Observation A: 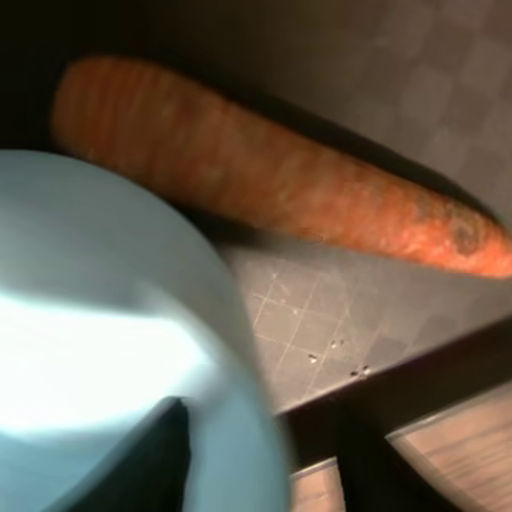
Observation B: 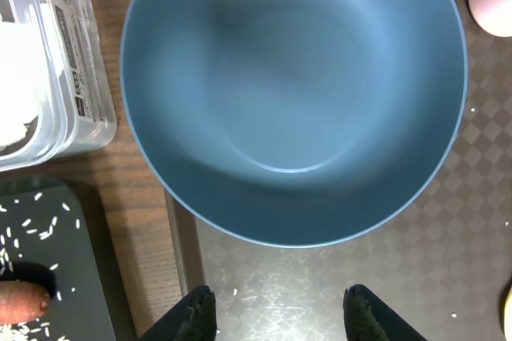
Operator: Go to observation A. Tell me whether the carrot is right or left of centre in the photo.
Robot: Left
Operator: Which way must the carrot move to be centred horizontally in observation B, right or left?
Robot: Right
